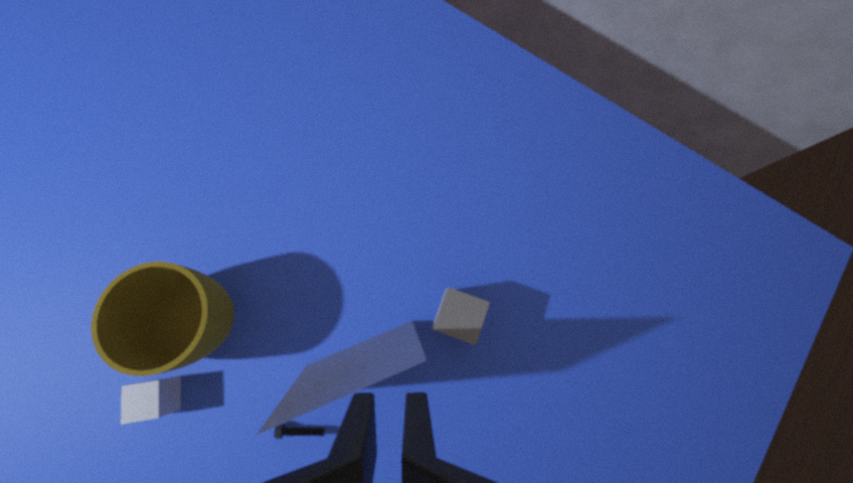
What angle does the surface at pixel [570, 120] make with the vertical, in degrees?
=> 90
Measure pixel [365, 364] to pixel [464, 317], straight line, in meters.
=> 0.079
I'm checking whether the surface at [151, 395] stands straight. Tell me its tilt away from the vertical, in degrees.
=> 90
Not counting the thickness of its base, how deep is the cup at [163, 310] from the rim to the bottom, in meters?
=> 0.046
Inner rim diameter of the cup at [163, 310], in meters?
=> 0.066
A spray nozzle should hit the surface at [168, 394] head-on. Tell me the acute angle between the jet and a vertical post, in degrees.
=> 90
